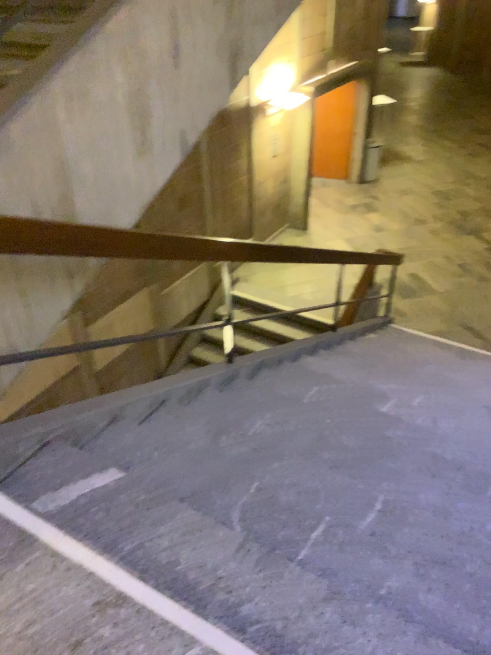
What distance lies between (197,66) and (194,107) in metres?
0.18

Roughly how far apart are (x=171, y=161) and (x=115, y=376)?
106 cm

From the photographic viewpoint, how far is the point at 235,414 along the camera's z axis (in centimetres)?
284

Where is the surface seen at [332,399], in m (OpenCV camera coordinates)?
(0.55, 0.49, 3.40)

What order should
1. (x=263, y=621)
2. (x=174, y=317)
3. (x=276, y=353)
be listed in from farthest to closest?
(x=276, y=353) > (x=174, y=317) > (x=263, y=621)

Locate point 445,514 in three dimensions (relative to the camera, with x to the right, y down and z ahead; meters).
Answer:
(0.82, 0.79, 2.23)

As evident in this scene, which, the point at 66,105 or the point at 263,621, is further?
the point at 66,105

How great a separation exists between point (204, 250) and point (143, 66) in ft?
2.90

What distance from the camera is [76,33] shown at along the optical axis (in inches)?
79.6

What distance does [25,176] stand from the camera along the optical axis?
6.30ft

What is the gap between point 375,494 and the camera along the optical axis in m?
2.28

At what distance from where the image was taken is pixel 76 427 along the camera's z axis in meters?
2.19

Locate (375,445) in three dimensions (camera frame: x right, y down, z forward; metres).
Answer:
(0.68, 0.64, 2.81)

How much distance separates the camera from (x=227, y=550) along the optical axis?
1688 millimetres

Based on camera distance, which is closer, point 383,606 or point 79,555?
point 79,555

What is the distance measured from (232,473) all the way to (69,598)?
0.91 meters

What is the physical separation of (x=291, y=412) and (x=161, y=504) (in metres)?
1.29

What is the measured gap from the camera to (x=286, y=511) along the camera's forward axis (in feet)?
6.65

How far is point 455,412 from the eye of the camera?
363 cm

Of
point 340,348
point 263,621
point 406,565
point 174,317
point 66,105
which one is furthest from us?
point 340,348

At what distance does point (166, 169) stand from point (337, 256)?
5.46 feet

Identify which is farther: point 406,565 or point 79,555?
point 406,565

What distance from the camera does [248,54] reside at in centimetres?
292
